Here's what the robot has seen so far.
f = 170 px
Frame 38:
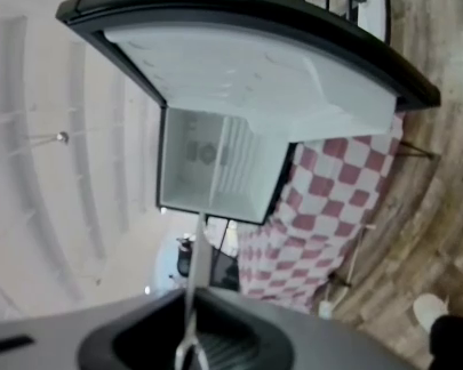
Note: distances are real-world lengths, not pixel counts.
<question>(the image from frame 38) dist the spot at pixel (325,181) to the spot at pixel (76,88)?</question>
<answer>Around 3.81 meters.</answer>
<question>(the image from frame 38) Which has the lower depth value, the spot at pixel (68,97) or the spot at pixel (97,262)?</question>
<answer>The spot at pixel (68,97), I think.</answer>
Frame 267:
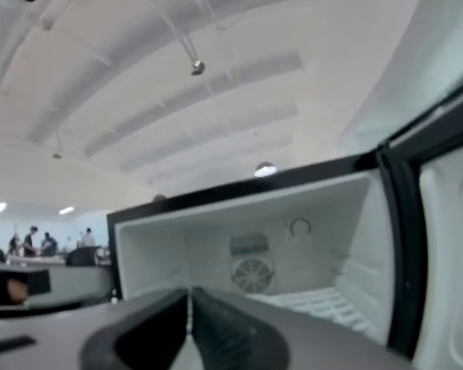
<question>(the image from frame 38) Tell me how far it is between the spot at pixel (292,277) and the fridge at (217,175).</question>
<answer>Close to 0.56 meters.</answer>
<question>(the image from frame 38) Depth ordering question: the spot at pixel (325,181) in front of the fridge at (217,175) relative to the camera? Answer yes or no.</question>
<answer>yes</answer>
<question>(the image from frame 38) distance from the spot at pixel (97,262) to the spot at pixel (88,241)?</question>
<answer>Best guess: 0.70 meters.</answer>
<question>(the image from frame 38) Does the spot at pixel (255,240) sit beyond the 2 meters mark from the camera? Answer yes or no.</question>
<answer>no</answer>
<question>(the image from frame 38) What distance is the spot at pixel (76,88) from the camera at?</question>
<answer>About 2.13 meters from the camera.</answer>
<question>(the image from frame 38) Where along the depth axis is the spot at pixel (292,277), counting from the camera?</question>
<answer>Somewhere near 0.70 meters.</answer>
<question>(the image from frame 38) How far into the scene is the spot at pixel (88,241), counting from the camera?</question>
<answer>I'd estimate 2.90 meters.</answer>
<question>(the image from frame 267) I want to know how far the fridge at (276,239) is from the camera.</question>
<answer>Approximately 0.37 meters.</answer>
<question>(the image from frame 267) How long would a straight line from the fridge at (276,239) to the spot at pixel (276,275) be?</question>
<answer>About 0.08 meters apart.</answer>
